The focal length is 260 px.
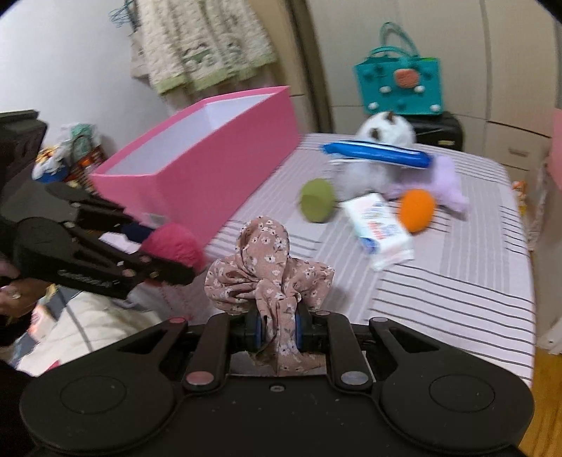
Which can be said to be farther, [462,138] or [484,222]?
[462,138]

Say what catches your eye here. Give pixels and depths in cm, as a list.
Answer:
- pink box (207, 165): 27.0 cm
- bunched floral pink cloth (267, 278): 13.1 cm
- teal bag (399, 88): 69.4 cm
- striped tablecloth (439, 281): 19.9 cm

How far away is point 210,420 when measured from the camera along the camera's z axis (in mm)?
44

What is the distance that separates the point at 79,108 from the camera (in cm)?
93.6

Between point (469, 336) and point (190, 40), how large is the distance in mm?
1133

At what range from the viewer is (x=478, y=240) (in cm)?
21.6

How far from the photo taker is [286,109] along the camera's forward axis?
14.84 inches

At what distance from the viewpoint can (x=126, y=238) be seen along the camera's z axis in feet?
0.671

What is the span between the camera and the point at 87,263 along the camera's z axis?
0.120 meters

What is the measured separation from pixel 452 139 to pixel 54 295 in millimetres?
1477

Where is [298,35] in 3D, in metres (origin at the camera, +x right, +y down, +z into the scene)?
(0.075, -0.699, 0.667)

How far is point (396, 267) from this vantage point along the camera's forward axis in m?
0.224

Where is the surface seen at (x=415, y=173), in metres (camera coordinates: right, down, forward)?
(0.153, -0.079, 0.253)

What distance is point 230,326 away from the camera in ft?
0.303

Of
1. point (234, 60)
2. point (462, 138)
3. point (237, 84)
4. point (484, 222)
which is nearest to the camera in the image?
point (484, 222)

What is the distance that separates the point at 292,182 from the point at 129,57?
1.474 meters

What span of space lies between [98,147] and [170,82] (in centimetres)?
59.3

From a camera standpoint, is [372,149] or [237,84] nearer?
[372,149]
